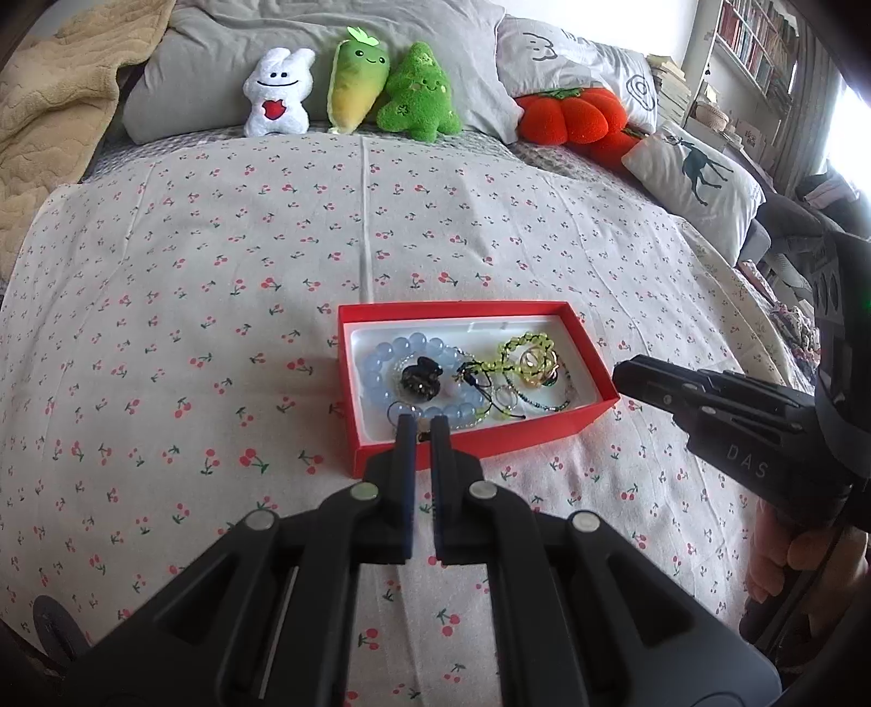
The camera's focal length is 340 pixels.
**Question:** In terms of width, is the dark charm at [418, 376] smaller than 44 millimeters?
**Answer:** yes

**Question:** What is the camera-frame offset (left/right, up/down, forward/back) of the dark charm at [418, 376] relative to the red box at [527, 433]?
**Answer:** left: 67 millimeters, up: 37 millimeters, back: 4 millimeters

